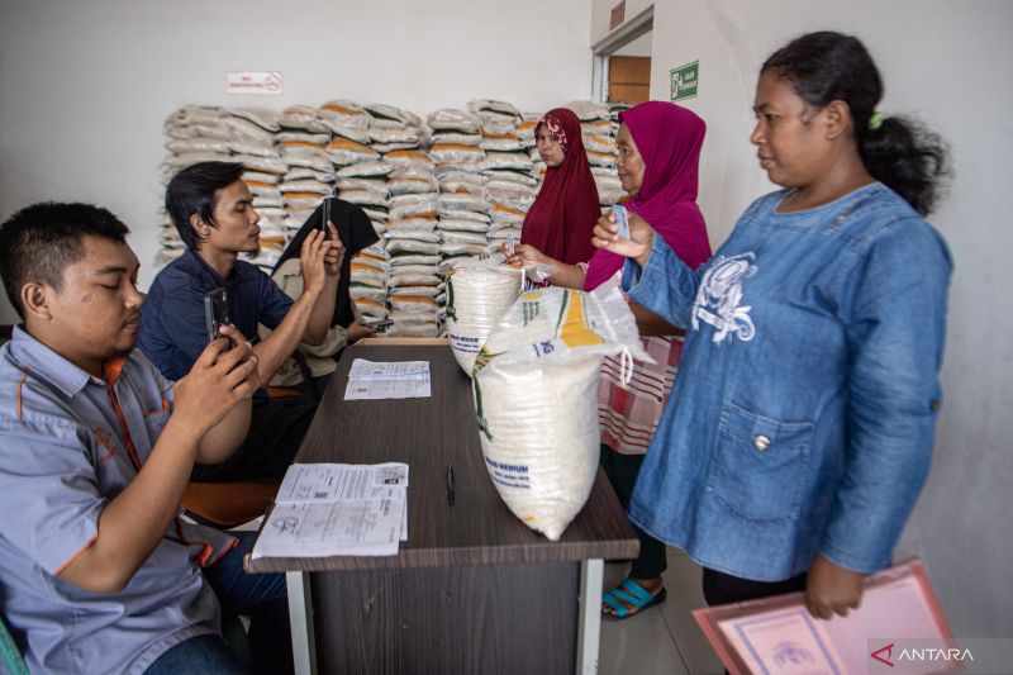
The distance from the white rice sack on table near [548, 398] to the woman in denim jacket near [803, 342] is 0.43 m.
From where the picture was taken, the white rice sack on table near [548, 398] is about 1.10 m away.
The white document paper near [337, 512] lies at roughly 1.24 m from the camera.
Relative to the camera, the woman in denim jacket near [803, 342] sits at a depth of 1.17 m.
